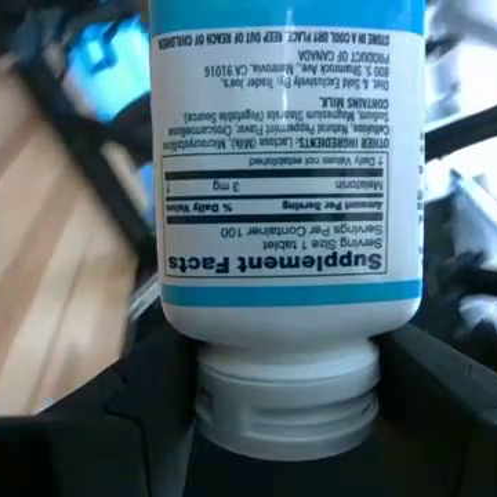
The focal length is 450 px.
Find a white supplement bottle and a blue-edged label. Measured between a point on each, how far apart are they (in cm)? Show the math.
White supplement bottle: pixel (289, 105), depth ~ 7.1 cm
Blue-edged label: pixel (392, 290), depth ~ 7.7 cm
Offset across the image ~ 3.5 cm
Depth offset = 7.7 - 7.1 = 0.6 cm
Distance = sqrt(offset across the image**2 + depth offset**2) = sqrt(3.5**2 + 0.6**2) = 3.6 cm
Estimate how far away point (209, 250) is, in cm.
7.6
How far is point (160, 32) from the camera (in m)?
0.074
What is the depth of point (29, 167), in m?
0.483
